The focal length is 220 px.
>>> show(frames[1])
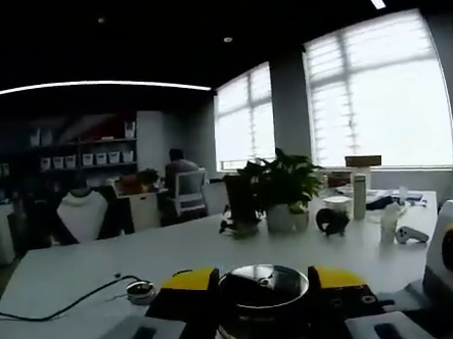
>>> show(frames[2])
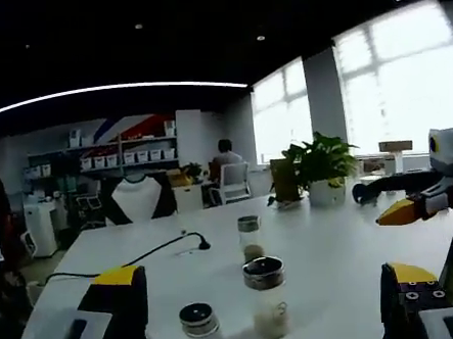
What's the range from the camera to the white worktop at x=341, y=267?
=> 38.9 cm or so.
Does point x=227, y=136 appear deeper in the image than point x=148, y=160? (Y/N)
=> Y
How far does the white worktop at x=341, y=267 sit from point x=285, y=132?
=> I'd say 349.1 cm.
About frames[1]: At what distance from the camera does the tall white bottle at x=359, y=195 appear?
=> Estimated at 88.8 cm.
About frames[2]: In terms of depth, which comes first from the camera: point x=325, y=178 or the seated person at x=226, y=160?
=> The closer one is point x=325, y=178.
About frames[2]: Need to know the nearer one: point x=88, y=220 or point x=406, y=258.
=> That would be point x=406, y=258.
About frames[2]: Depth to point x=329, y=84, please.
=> Its depth is about 256.5 cm.
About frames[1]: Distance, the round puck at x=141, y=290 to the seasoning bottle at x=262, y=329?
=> Roughly 31.8 cm.
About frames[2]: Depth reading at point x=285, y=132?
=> Roughly 367.9 cm from the viewpoint.
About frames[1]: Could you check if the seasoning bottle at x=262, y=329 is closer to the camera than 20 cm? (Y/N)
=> Y
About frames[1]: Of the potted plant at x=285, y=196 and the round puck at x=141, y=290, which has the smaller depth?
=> The round puck, by the look of it.
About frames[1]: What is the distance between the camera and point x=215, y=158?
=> About 449.8 cm.
